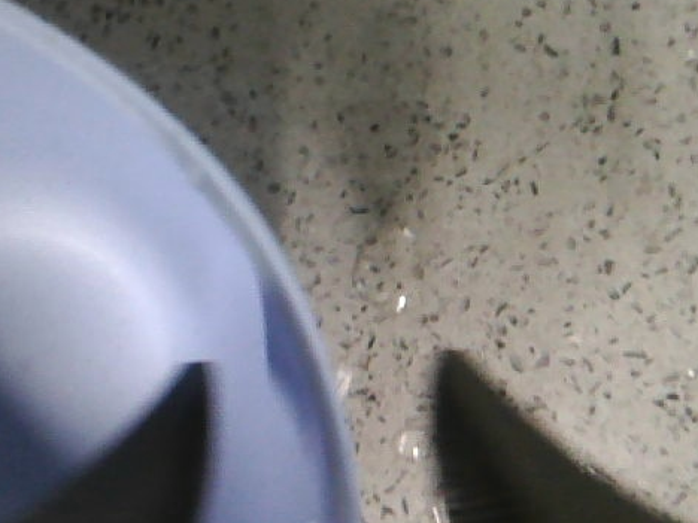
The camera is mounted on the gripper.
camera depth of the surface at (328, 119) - 15.5 centimetres.
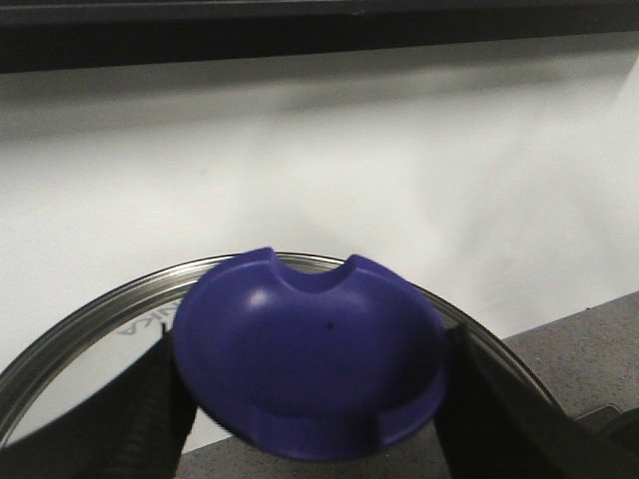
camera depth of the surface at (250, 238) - 32.0 centimetres.
